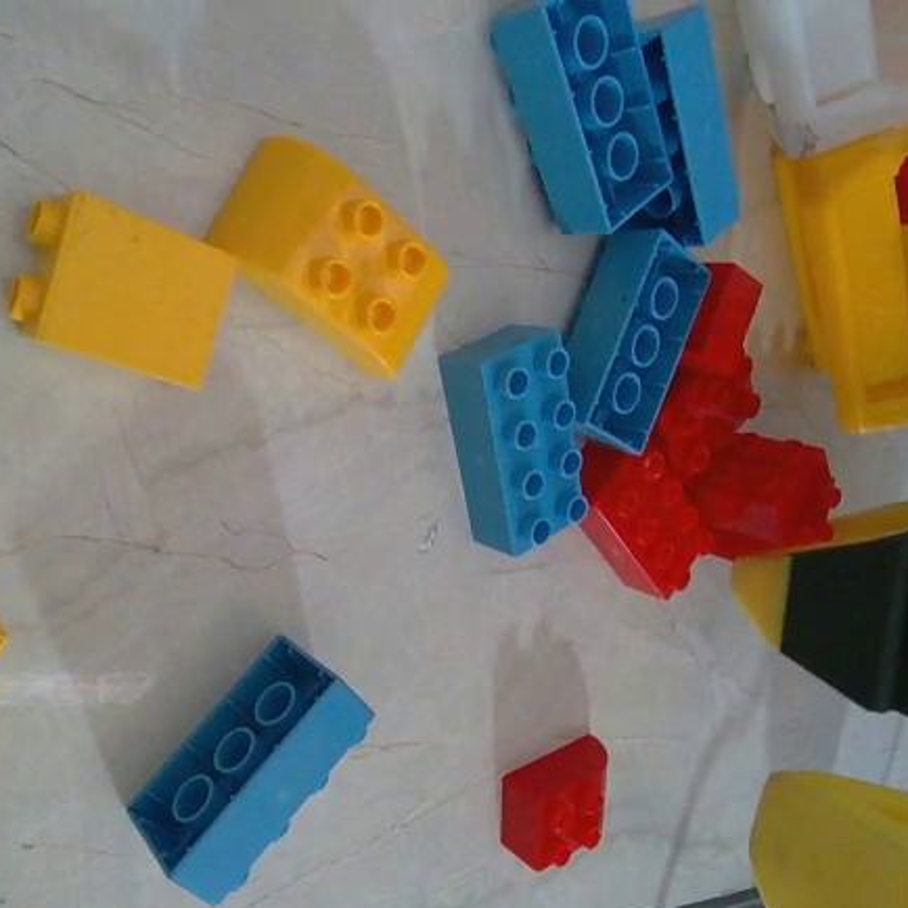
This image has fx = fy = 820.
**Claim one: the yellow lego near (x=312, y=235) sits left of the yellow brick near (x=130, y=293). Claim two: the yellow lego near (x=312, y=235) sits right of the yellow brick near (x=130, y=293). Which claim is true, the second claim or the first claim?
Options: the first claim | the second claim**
the second claim

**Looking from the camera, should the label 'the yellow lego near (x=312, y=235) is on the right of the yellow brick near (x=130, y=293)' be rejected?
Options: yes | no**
no

